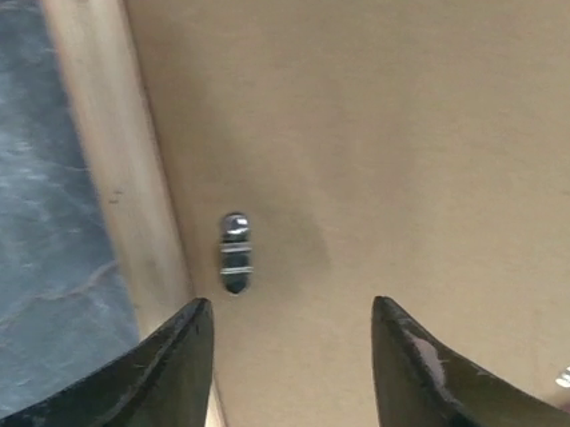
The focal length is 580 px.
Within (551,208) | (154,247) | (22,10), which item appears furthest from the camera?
(551,208)

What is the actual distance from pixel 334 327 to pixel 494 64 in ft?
0.31

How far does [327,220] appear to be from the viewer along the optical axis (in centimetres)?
17.4

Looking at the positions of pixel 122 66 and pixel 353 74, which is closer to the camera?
pixel 122 66

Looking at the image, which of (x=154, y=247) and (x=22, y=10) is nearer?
(x=22, y=10)

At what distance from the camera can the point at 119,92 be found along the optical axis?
142mm

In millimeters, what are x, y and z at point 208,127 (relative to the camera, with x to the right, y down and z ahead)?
(-20, -23, 155)

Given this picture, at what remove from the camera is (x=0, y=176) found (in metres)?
0.15

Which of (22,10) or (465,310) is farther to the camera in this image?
(465,310)

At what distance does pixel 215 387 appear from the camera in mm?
184

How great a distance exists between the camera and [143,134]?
5.79 inches

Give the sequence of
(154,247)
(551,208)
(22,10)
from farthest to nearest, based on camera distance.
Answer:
(551,208)
(154,247)
(22,10)

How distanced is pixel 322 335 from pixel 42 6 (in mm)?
123

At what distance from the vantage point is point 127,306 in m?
0.17

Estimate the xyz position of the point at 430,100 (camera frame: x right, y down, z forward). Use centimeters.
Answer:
(4.3, -3.3, 17.0)

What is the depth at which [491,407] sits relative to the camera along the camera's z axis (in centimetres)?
7.9

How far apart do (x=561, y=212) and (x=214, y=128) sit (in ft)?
0.41

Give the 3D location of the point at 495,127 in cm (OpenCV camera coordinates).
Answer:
(6.6, -2.7, 17.9)

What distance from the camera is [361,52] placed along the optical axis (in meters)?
0.16

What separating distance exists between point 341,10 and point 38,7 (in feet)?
0.24

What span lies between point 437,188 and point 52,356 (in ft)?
0.41

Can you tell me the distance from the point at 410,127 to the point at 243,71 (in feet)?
0.17

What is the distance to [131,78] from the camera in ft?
0.47
